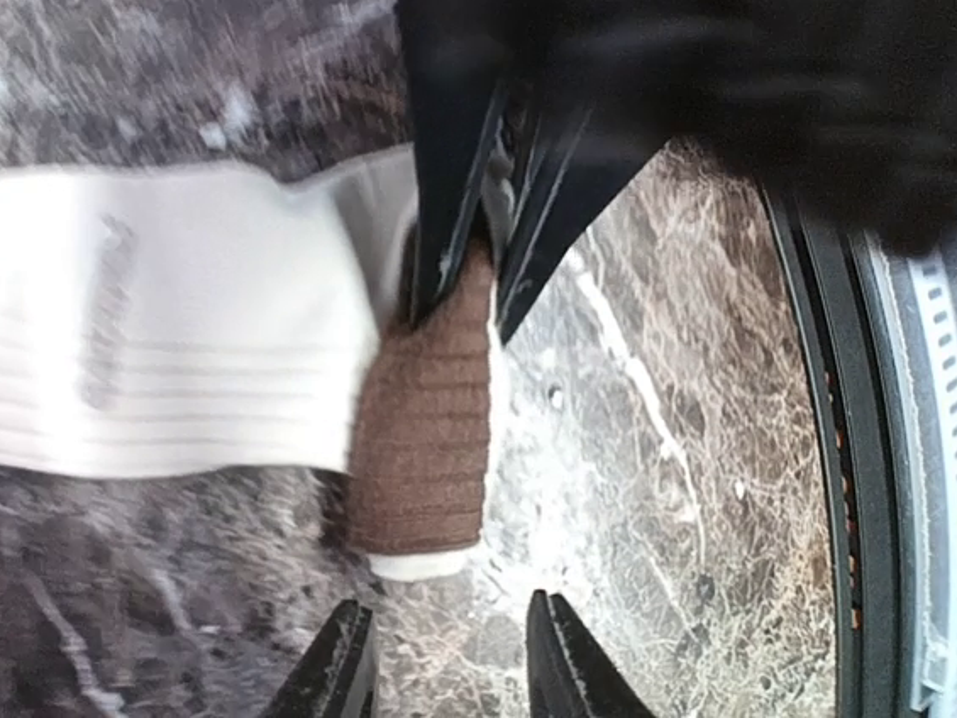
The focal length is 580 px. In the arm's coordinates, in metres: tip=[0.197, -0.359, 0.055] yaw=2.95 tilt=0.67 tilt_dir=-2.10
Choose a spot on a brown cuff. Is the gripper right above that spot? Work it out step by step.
Brown cuff: pixel (417, 464)
Spot straight below the gripper: (422, 585)
Gap right in the image ~ -0.001 m
Gap up in the image ~ 0.028 m
Image right, in the arm's axes = (cos(yaw), sin(yaw)) = (cos(2.95), sin(2.95)) = (-0.982, 0.190)
Image up, in the arm's axes = (-sin(yaw), cos(yaw)) = (-0.190, -0.982)
Move = gap right * image right + gap up * image up = -0.001 * (-0.982, 0.190) + 0.028 * (-0.190, -0.982) = (-0.004, -0.028) m
Target = tip + move = (0.197, -0.359) + (-0.004, -0.028) = (0.193, -0.387) m
Length of the move = sqrt((-0.004)**2 + (-0.028)**2) = 0.028 m
Lined up (within 0.02 m)? 0.028 >= 0.02, so no
